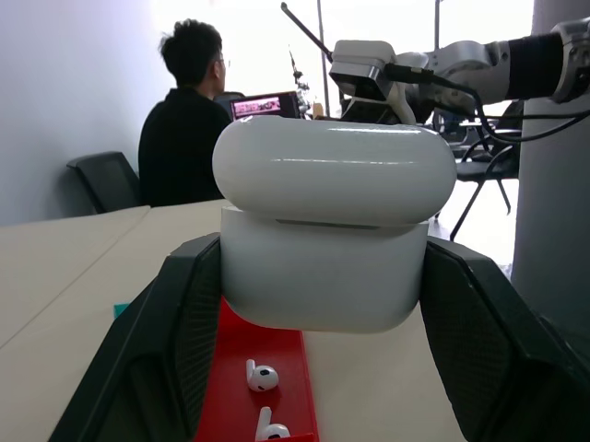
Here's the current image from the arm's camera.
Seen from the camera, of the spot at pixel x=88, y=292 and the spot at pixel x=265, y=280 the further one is the spot at pixel x=88, y=292.
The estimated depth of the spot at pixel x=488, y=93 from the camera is 13.3 inches.
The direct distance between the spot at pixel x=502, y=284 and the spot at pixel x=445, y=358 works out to 0.9 inches.
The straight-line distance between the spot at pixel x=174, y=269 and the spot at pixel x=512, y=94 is 14.8 inches.
